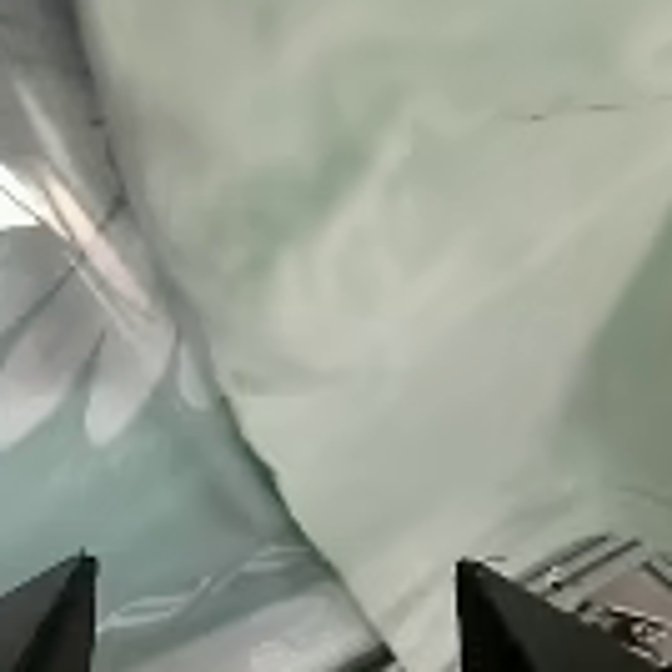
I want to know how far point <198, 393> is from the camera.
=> Close to 20.6 cm.
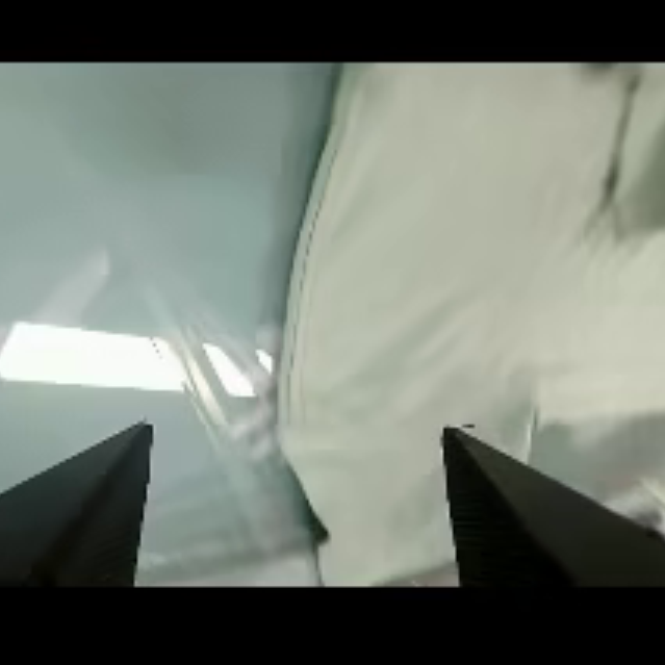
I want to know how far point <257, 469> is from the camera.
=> Close to 32.7 cm.
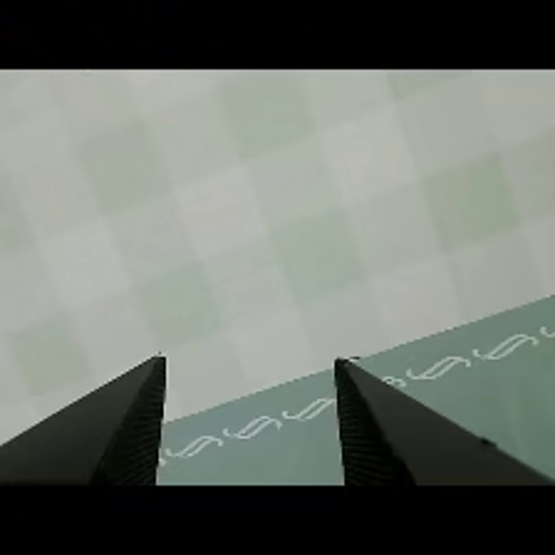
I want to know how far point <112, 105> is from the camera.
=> Close to 29.8 cm.
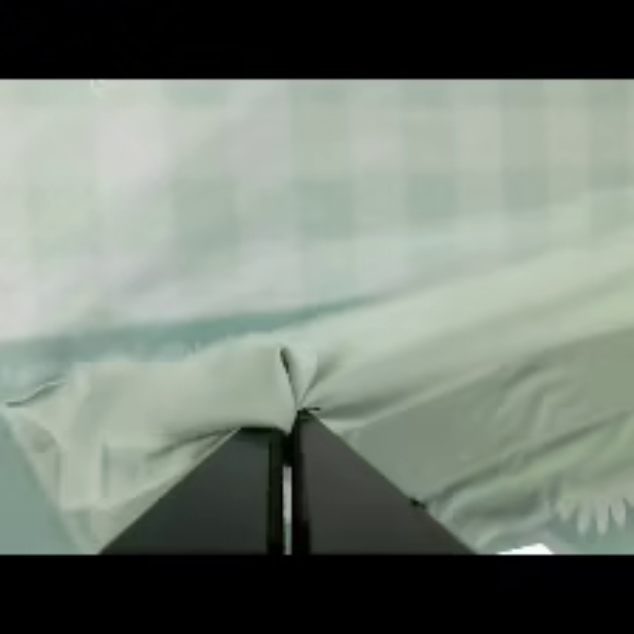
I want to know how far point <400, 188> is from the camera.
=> Close to 44.1 cm.
